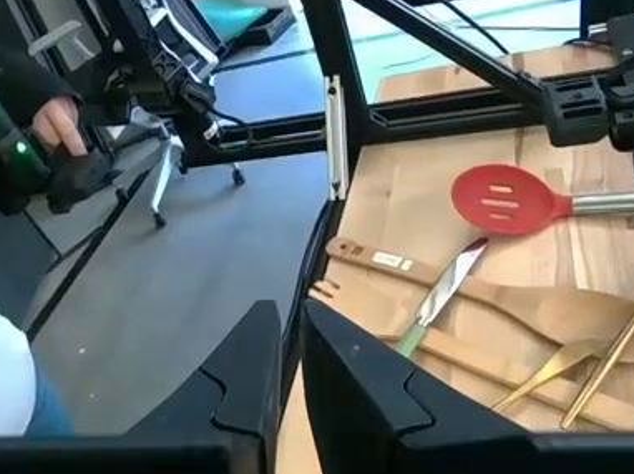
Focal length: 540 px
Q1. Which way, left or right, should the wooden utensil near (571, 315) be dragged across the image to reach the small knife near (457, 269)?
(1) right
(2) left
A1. (2)

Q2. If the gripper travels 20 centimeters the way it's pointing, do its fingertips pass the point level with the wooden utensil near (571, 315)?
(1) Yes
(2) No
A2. (2)

